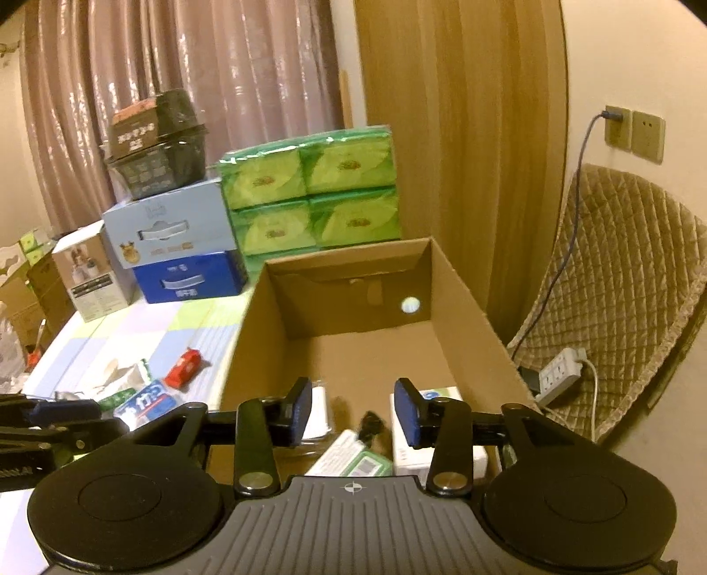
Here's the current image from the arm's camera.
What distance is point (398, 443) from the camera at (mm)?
255 mm.
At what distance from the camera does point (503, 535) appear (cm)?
4.0 cm.
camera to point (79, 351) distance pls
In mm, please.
491 mm.
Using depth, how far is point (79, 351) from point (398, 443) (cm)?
63.2 cm.
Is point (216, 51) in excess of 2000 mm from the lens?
No.
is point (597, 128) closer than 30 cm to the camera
No.
